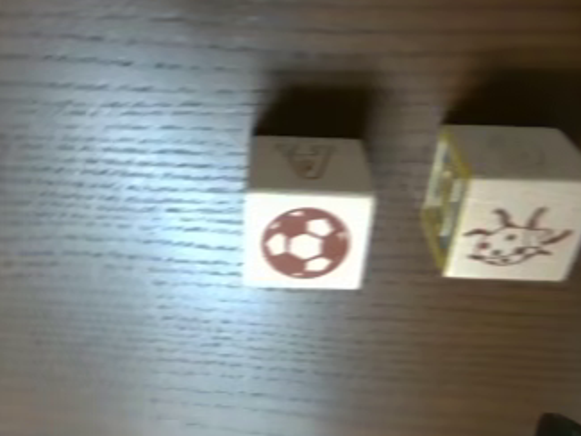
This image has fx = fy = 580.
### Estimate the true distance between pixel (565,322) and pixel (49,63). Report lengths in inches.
I get 7.1 in.

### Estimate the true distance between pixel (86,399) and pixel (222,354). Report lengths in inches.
I get 2.4 in.

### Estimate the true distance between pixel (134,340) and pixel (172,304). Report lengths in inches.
I get 0.9 in.

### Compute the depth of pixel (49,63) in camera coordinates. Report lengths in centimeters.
14.7 cm from the camera.

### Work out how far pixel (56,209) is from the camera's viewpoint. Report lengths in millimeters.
Looks like 171 mm.

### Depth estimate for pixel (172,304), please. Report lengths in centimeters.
Roughly 19.2 cm.

